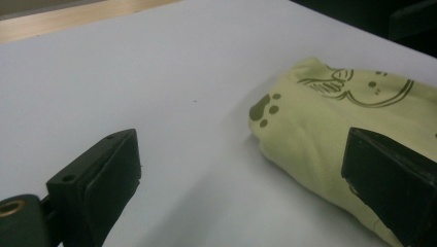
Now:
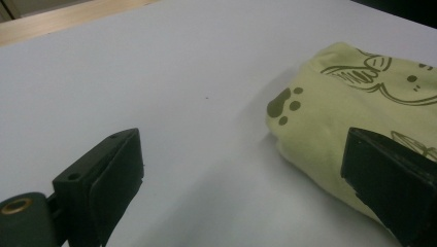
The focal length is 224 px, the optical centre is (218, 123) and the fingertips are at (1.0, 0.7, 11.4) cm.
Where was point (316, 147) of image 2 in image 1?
[293, 146]
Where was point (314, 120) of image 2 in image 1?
[290, 122]
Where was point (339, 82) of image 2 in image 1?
[312, 91]
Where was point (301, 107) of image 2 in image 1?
[279, 111]
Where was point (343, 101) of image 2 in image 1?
[316, 106]
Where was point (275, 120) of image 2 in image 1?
[256, 123]
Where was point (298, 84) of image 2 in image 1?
[276, 91]
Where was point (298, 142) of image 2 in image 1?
[277, 142]
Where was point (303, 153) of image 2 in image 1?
[281, 152]
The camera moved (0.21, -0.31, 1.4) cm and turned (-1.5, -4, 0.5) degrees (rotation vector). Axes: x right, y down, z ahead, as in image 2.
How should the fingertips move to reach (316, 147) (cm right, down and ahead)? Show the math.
Match in image 1: (293, 146)
Lens distortion: small
Without the rotation = (293, 146) rotated by (1.5, 4, -0.5) degrees = (311, 140)
Parallax in y = 140 - 147 = -7 px, too small to triangulate
Estimated depth ≈ 12.9 cm
Right of the camera = (x - centre x) * depth / focal length = (316 - 218) * 12.9 / 224 = 5.6 cm
Down from the camera = (y - centre y) * depth / focal length = (147 - 123) * 12.9 / 224 = 1.4 cm
From the fingertips = (right, down, depth) - fingertips = (5.6, 1.4, 12.9) - (1.0, 0.7, 11.4) = (4.6, 0.7, 1.5) cm
Between the fingers? maybe
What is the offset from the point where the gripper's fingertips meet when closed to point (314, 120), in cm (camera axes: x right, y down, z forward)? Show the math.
Match in image 1: (290, 122)
Lens distortion: small
Without the rotation = (290, 122) rotated by (1.5, 4, -0.5) degrees = (308, 115)
Parallax in x = 308 - 314 = -6 px, too small to triangulate
Estimated depth ≈ 14.0 cm
Right of the camera = (x - centre x) * depth / focal length = (314 - 218) * 14.0 / 224 = 6.0 cm
Down from the camera = (y - centre y) * depth / focal length = (120 - 123) * 14.0 / 224 = -0.2 cm
From the fingertips = (right, down, depth) - fingertips = (6.0, -0.2, 14.0) - (1.0, 0.7, 11.4) = (5.0, -0.9, 2.6) cm
Between the fingers? no
